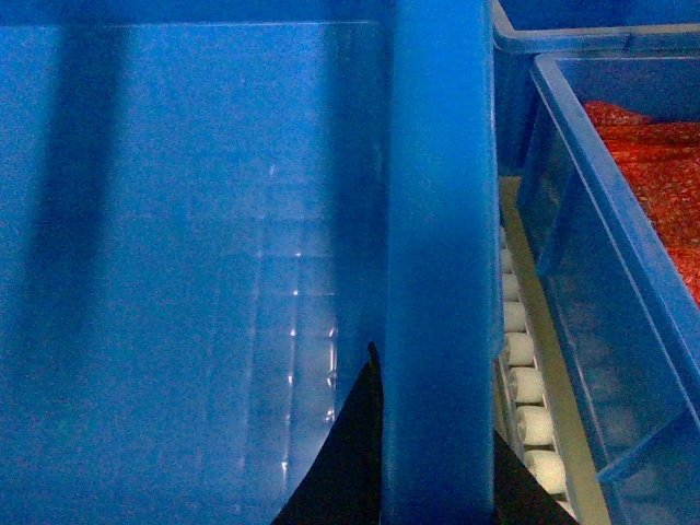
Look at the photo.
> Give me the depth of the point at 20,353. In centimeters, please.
22.7 cm
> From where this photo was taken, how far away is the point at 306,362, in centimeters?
21.9 cm
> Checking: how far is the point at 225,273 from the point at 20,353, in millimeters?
114 mm
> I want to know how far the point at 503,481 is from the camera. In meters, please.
0.064 m
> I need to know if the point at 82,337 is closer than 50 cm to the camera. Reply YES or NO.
YES
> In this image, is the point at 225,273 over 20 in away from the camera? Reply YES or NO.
NO
